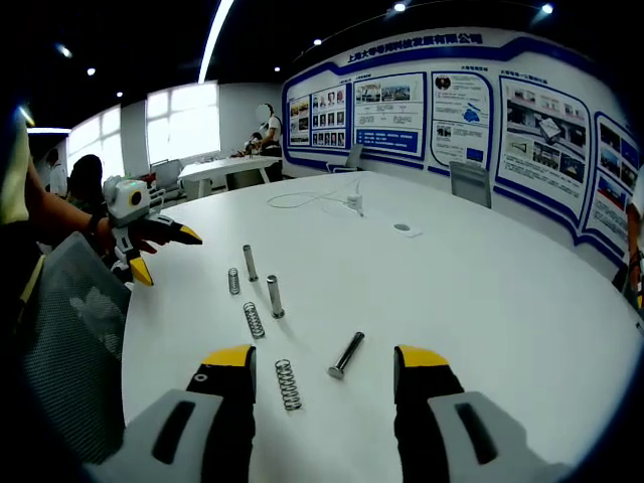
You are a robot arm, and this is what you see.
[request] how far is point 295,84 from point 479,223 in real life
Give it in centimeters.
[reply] Around 466.7 centimeters
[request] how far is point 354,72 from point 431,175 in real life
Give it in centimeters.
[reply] Around 189.5 centimeters
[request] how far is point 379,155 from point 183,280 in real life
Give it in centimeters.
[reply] Around 272.4 centimeters
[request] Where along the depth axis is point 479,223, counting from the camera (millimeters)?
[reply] Around 549 millimeters
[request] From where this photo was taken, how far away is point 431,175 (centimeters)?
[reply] Around 201.4 centimeters
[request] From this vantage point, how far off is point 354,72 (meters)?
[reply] Around 2.249 meters
